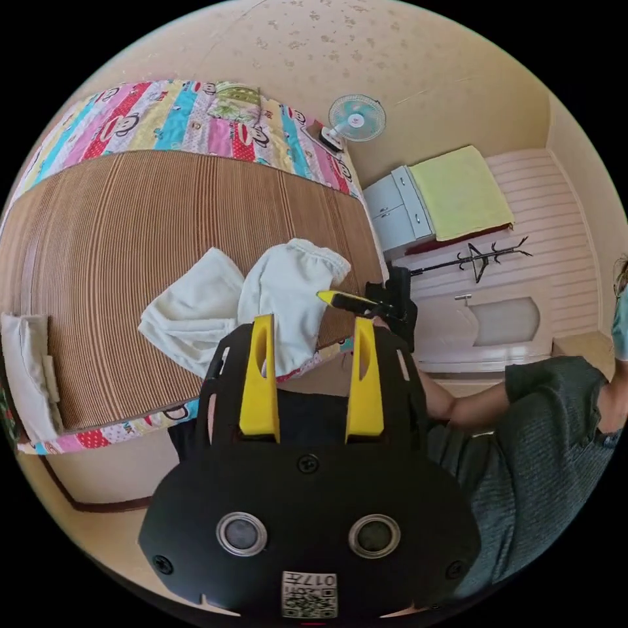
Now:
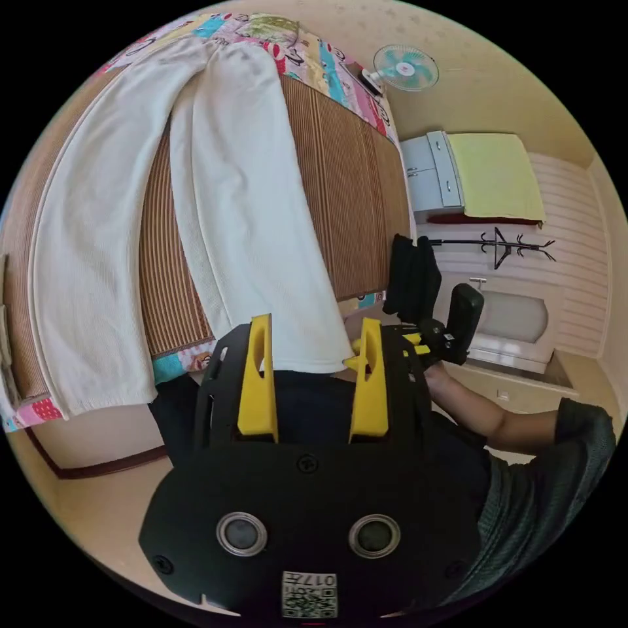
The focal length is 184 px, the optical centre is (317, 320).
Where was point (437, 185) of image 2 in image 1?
[408, 219]
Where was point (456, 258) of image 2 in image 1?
[438, 281]
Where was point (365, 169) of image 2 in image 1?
[331, 235]
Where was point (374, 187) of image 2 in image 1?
[341, 247]
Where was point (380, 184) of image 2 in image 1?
[346, 243]
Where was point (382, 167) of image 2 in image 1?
[347, 227]
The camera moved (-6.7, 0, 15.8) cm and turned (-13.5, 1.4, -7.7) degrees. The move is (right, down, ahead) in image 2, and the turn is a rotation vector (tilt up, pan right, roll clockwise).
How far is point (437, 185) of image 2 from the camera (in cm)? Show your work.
In image 1: (408, 219)
Lens distortion: too large to triangulate
Depth by eye ≈ 125.0 cm
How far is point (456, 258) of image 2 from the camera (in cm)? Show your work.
In image 1: (438, 281)
Lens distortion: too large to triangulate
Depth by eye ≈ 170.3 cm
